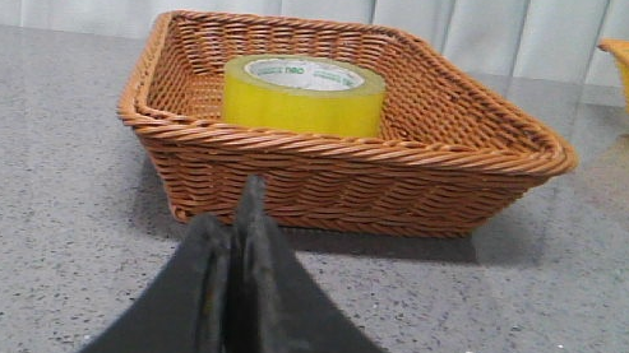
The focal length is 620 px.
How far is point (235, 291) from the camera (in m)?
0.105
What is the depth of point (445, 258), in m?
0.341
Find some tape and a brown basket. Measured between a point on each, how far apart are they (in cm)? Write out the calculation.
Tape: at (281, 92), depth: about 38.5 cm
Brown basket: at (457, 153), depth: about 30.8 cm
Difference in the image plane: about 8.7 cm
Depth difference = 38.5 - 30.8 = 7.7 cm
Total distance = sqrt(difference in the image plane^2 + depth difference^2) = sqrt(8.7^2 + 7.7^2) = 11.6 cm
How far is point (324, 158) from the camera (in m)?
0.302
